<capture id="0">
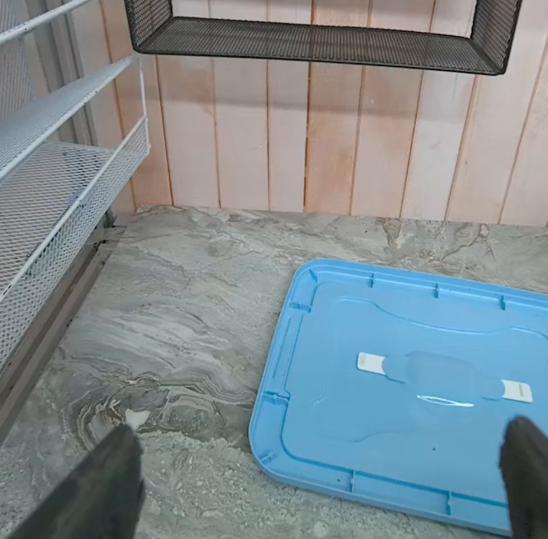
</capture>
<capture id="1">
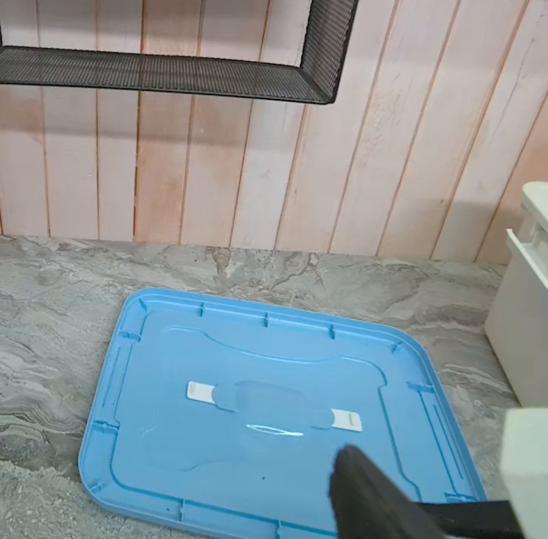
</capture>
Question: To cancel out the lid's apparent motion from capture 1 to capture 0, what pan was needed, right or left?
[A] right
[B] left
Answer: [A] right

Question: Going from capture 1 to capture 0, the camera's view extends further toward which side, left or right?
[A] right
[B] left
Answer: [B] left

